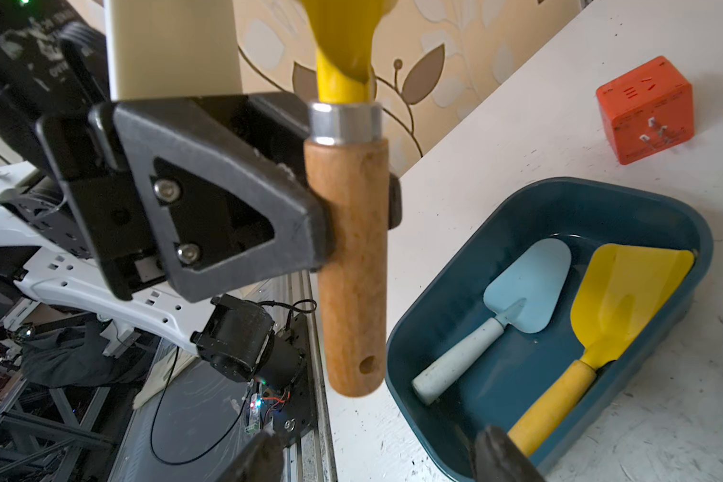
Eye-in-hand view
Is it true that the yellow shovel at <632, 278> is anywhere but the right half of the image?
no
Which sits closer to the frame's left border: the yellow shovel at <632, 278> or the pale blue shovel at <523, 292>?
the pale blue shovel
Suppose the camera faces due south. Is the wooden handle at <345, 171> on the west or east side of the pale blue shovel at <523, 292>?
east
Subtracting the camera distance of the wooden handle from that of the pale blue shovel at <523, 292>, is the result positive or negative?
positive
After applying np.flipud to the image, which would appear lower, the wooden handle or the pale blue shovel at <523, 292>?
the wooden handle
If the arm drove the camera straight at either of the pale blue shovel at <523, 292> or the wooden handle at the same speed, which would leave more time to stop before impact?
the pale blue shovel
